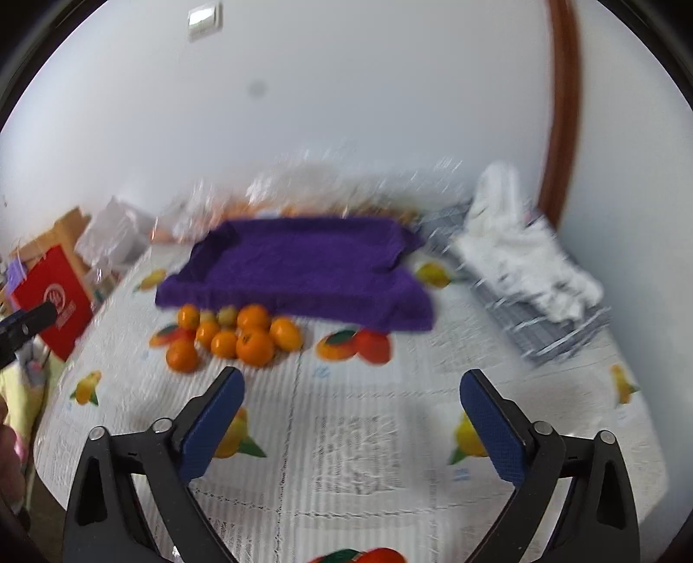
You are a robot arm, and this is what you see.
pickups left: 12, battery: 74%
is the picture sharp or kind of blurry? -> it's a bit soft and blurry overall.
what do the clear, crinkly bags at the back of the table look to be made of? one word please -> plastic
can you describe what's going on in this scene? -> a two-fingered gripper is open over a table covered with a fruit-patterned cloth. there's a small pile of orange and yellowish fruit near a spread-out purple cloth, with a white cloth on a grey checked one to the right. plastic bags and a red bag sit around the back and left edges.
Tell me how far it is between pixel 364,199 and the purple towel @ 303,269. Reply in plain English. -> From pixel 364,199 to the purple towel @ 303,269 it is 0.184 m.
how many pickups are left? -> 12 pickups left
